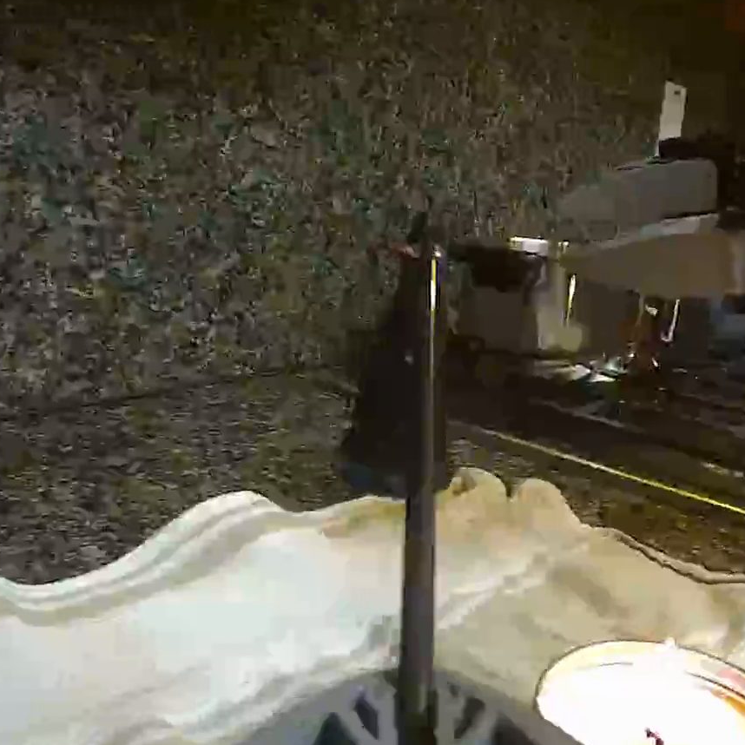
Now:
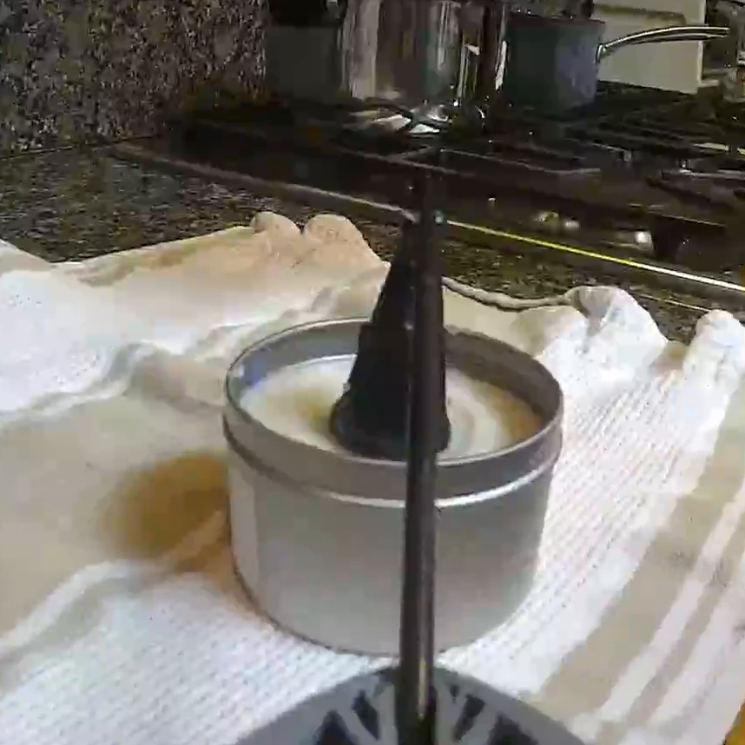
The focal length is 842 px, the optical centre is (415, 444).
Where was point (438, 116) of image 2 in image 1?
[615, 367]
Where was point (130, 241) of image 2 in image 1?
[353, 487]
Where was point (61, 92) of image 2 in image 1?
[274, 325]
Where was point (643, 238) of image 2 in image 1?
out of view
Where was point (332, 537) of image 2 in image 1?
out of view
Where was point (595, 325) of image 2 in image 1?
out of view
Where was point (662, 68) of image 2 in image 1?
out of view
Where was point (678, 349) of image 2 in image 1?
out of view
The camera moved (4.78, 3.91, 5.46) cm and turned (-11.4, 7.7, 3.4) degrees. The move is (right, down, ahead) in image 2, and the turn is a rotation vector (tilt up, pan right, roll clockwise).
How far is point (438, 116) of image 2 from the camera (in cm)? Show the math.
In image 1: (615, 367)
Lens distortion: small
With the camera's turn undone = (615, 367) rotated by (11.4, -7.7, -3.4) degrees = (494, 187)
Shift in y = 187 − 116 = 71 px
Pixels from centre = 187 − 444 = -257 px
Depth = (focal length × move down − pixels from centre × move ahead) ÷ shift = (842 × 3.91 − (-257) × 5.46) ÷ 71 = (3292.22 − (-1403.22)) ÷ 71 = 4695.44 ÷ 71 = 66.1 cm
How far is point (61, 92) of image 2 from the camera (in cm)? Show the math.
In image 1: (274, 325)
Lens distortion: too large to triangulate
Depth by eye ≈ 65.1 cm
